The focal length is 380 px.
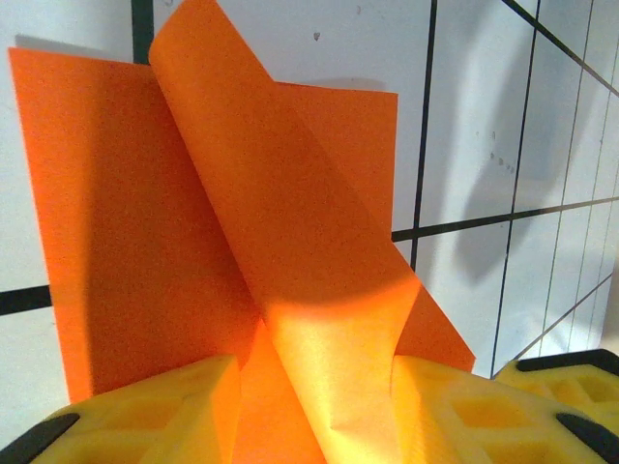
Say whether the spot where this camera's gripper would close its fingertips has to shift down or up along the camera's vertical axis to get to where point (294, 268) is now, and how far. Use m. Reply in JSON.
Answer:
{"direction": "up", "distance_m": 0.027}

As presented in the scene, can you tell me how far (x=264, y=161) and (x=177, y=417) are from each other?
47 mm

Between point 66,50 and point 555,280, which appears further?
point 555,280

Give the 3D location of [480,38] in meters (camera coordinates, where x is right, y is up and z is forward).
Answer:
(0.072, 0.081, 0.157)

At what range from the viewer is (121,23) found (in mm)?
68

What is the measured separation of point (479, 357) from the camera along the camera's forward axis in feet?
0.691

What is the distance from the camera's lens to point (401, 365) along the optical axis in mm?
84

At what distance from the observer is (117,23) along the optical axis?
2.64 inches

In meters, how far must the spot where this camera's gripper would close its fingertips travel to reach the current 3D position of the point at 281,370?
0.016

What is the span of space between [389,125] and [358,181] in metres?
0.022

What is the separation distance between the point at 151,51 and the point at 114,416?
0.213 ft

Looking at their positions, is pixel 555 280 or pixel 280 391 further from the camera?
pixel 555 280

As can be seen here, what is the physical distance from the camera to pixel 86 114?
0.065 meters

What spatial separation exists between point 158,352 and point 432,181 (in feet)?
0.375

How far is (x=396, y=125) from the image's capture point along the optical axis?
0.405ft

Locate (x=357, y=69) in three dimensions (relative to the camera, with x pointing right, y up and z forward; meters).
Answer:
(0.014, 0.048, 0.110)

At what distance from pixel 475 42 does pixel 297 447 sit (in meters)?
0.164

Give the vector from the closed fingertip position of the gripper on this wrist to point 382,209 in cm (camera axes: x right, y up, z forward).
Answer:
(2.3, 4.2, 3.3)

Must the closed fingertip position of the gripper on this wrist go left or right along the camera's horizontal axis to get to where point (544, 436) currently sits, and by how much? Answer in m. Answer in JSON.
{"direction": "right", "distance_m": 0.035}

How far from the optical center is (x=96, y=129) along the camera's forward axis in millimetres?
67

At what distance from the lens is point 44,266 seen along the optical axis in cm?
6.5

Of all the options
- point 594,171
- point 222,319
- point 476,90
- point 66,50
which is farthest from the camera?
point 594,171

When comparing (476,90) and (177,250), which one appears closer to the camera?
(177,250)

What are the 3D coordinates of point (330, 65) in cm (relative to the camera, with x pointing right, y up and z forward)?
(0.6, 4.6, 10.3)

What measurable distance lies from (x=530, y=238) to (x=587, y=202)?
14.6 cm

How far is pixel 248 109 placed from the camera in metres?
0.071

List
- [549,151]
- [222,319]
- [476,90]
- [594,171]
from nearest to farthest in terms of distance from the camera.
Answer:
[222,319]
[476,90]
[549,151]
[594,171]
